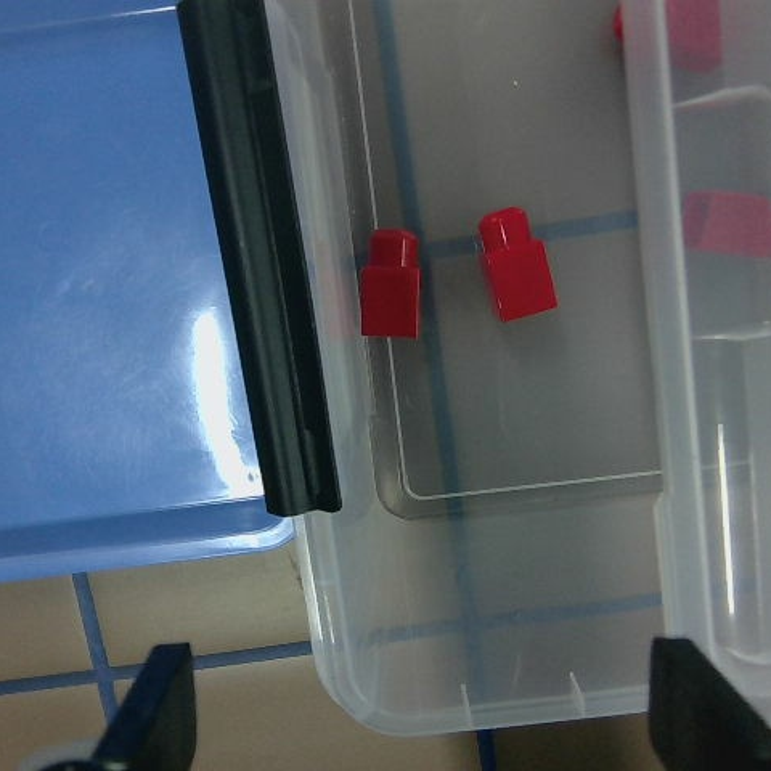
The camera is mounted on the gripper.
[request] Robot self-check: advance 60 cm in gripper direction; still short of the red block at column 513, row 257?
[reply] no
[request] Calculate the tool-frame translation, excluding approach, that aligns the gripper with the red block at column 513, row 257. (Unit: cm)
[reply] right 6.6 cm, up 9.9 cm
